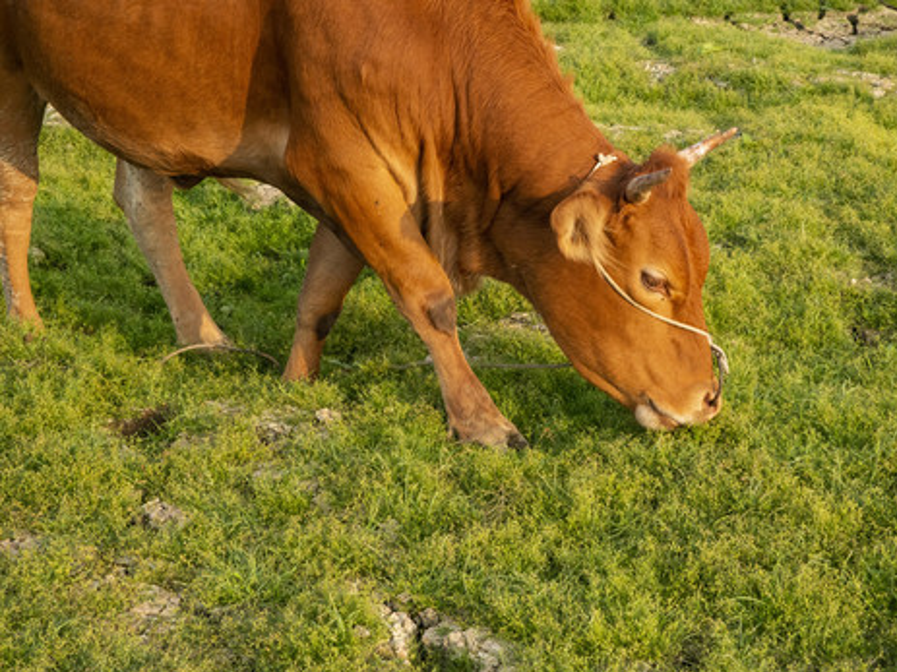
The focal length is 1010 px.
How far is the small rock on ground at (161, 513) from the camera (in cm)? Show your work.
Edges: (142, 506), (183, 526)
Physical size ≈ 18.2 cm
Size in pixels = √((183 − 142)² + (526 − 506)²) = 46 px
Depth = focal length × physical size ÷ size in pixels = 1010 × 18.2 ÷ 46 = 399.6 cm
